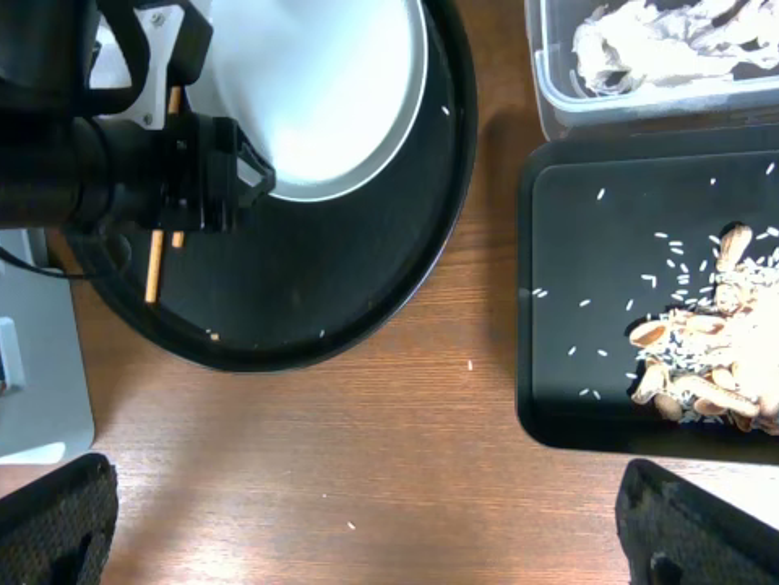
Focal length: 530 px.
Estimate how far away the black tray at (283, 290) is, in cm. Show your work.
Real size: about 30.9 cm
Edge pixels: (168, 349), (476, 105)
Size in the image = sqrt((476 - 168)^2 + (349 - 105)^2) = 393 px
Distance from the camera = focal length * real size / size in the image = 530 * 30.9 / 393 = 41.7 cm
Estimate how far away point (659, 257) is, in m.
0.334
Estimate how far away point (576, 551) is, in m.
0.368
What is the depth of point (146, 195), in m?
0.278
